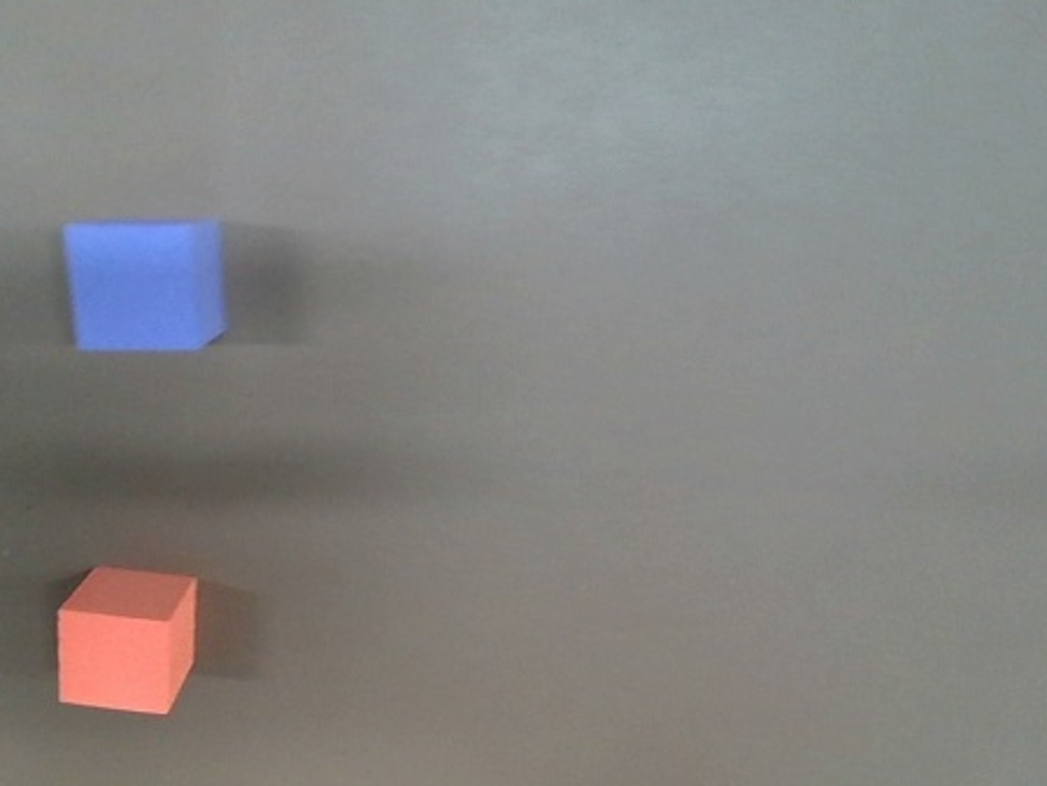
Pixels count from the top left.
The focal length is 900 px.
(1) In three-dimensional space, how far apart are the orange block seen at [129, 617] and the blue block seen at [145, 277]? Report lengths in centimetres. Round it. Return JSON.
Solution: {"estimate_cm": 19}
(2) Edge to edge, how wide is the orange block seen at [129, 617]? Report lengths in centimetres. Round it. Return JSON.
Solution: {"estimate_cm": 8}
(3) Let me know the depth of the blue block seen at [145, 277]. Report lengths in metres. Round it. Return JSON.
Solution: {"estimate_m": 0.42}
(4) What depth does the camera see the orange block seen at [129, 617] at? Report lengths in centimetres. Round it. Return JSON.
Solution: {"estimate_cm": 49}
